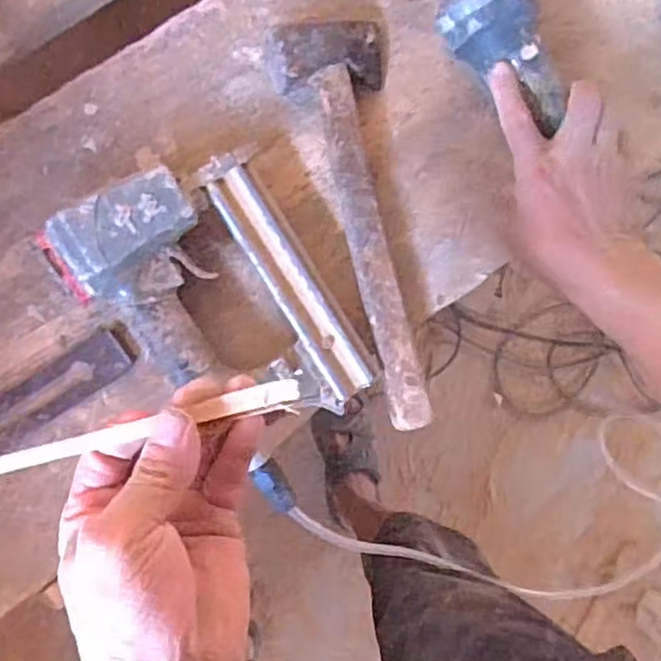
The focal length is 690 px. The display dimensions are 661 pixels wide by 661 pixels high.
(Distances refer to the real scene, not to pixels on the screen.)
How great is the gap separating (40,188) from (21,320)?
10.2 centimetres

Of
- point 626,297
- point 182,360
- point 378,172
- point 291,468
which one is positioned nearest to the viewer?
point 626,297

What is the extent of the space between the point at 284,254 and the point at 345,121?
0.114 meters

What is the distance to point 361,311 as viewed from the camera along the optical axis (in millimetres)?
562

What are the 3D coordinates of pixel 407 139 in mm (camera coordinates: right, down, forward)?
(63, -156, 561)

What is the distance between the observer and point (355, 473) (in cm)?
121.5

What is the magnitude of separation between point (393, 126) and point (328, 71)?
2.75 inches

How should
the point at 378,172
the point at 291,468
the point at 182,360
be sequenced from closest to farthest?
the point at 182,360 < the point at 378,172 < the point at 291,468

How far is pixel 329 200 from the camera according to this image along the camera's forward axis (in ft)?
1.811

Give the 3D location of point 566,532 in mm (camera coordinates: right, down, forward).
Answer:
(467, 401, 1360)

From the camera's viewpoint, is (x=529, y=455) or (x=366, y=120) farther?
(x=529, y=455)

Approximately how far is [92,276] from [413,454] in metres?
0.916

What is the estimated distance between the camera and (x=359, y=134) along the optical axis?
0.531 m

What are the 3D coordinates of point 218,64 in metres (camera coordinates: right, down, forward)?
(-0.088, -0.210, 0.543)

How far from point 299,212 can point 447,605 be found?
37.8cm

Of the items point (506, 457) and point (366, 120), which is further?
point (506, 457)

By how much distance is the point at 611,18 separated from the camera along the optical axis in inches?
22.95

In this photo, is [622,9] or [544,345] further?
[544,345]

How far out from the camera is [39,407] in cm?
53.0

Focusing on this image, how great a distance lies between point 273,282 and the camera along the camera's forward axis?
520 mm

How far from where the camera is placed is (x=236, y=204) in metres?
0.512

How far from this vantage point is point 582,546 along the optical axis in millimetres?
1365

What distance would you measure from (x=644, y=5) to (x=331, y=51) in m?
0.275
